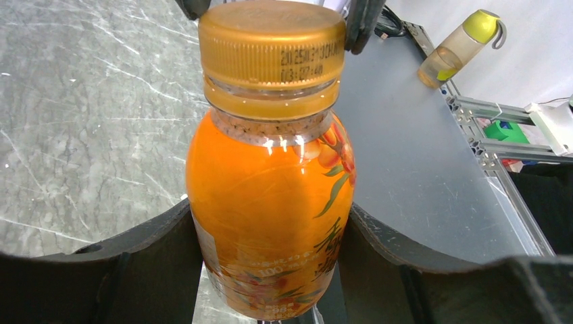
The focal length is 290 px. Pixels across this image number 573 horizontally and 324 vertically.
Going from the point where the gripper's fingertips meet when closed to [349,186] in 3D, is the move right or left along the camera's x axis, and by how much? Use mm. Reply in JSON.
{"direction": "right", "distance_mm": 27}

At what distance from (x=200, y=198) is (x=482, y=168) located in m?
0.673

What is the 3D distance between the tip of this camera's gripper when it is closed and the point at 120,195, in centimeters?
25.6

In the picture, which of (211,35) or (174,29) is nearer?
(211,35)

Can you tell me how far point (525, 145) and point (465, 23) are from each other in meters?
0.327

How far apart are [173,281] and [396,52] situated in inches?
30.20

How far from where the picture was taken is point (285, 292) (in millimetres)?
112

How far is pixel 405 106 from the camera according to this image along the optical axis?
61.2cm

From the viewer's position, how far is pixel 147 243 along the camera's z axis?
8.0 centimetres

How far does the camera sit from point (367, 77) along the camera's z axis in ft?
2.022

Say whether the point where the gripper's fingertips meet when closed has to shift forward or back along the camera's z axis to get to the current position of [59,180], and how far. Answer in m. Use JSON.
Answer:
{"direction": "forward", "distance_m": 0.165}

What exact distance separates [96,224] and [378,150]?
0.427 meters

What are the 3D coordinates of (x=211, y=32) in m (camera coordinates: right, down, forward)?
(-0.017, -0.031, 0.068)

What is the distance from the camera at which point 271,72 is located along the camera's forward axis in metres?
0.067

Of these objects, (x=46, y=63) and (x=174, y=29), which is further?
(x=174, y=29)

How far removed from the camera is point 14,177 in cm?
30.0

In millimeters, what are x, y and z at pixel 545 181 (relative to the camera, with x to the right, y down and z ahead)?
(626, 43, 694)

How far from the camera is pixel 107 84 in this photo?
393mm

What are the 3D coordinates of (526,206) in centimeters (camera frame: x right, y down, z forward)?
(49.2, 8.8, 58.9)

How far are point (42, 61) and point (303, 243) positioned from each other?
0.457m

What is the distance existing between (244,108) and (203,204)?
0.036 metres

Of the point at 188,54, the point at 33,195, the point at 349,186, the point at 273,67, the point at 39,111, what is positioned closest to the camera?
the point at 273,67

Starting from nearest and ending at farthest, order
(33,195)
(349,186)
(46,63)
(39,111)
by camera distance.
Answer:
(349,186), (33,195), (39,111), (46,63)

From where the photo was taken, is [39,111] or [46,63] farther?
[46,63]

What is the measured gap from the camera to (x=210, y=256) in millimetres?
109

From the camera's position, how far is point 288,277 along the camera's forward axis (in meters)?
0.105

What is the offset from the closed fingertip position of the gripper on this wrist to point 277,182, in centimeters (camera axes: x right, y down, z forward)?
(0.4, -1.2, -6.7)
